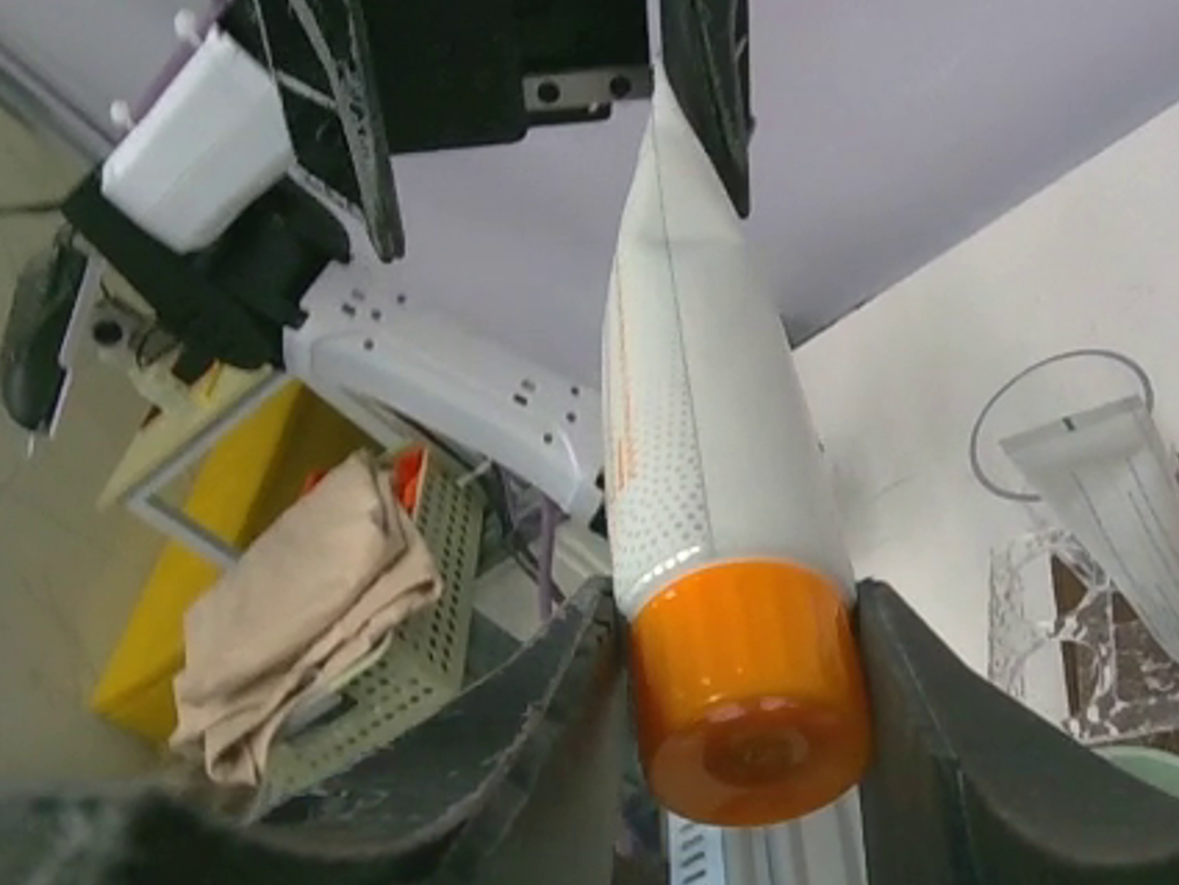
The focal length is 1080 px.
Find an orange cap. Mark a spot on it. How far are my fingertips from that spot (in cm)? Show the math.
Where the fingertips would meet: at (742, 599), depth ≈ 14.9 cm
Orange cap: at (744, 664), depth ≈ 11.6 cm
Forward = object depth - fingertip depth = 11.6 - 14.9 = -3.3 cm
Right of the fingertips ≈ 0.1 cm
Down from the fingertips ≈ 0.3 cm
Distance = √(forward² + right² + down²) = √((-3.3)² + 0.1² + 0.3²) = 3.3 cm
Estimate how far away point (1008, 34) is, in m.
0.80
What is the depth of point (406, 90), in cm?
27.4
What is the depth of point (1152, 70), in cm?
83.3
